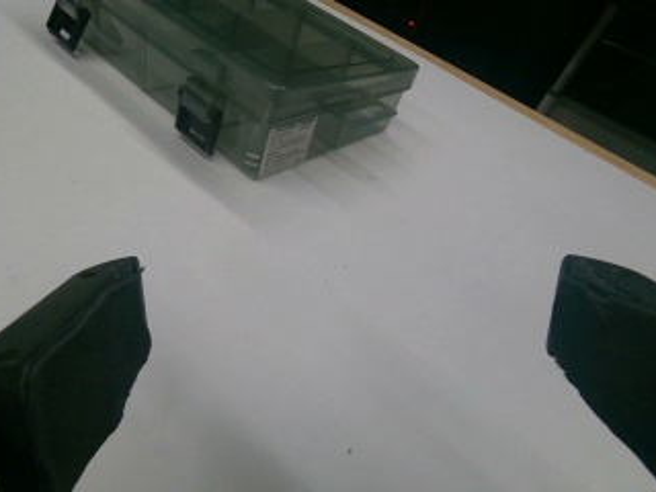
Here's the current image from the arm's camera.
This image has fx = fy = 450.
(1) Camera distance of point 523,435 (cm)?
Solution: Approx. 17 centimetres
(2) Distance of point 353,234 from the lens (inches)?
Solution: Approx. 9 inches
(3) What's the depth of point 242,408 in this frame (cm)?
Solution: Approx. 14 centimetres
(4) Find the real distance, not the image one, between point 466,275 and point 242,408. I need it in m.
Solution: Approx. 0.13 metres
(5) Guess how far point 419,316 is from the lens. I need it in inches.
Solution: Approx. 8 inches
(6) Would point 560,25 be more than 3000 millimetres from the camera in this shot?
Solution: No
